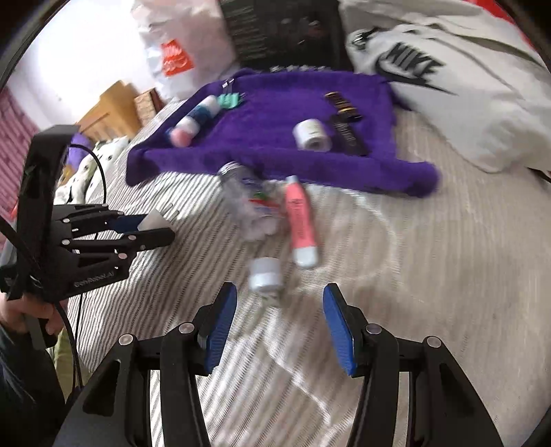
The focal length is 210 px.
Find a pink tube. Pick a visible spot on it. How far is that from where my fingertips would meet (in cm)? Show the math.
Where the fingertips would meet: pixel (281, 291), depth ≈ 12.9 cm
Pink tube: pixel (300, 224), depth ≈ 16.7 cm
Ahead = object depth - fingertip depth = 16.7 - 12.9 = 3.8 cm
Right of the fingertips ≈ 1.5 cm
Down from the fingertips ≈ -4.4 cm
Total distance = √(ahead² + right² + down²) = √(3.8² + 1.5² + (-4.4)²) = 6.0 cm
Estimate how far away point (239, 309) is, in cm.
15.5
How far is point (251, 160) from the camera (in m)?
0.192
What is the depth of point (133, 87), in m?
0.590
